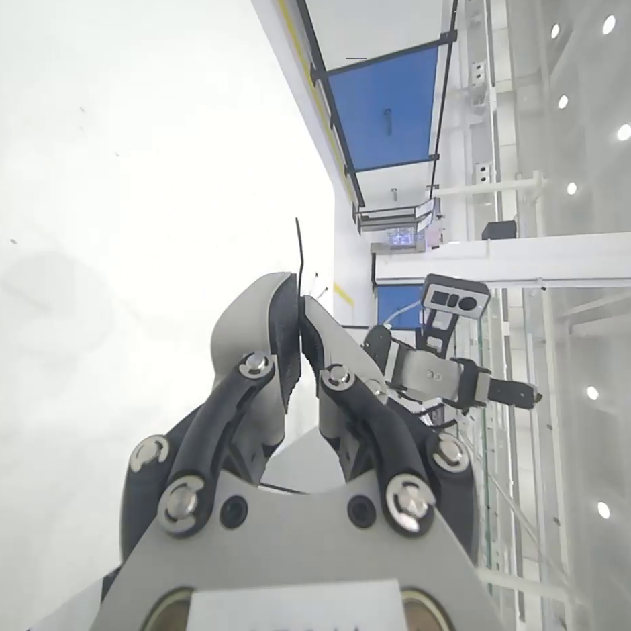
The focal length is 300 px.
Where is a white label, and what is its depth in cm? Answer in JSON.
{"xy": [348, 605], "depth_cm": 4.5}
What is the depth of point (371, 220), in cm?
426.0
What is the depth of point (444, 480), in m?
0.07
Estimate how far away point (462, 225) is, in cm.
442.4
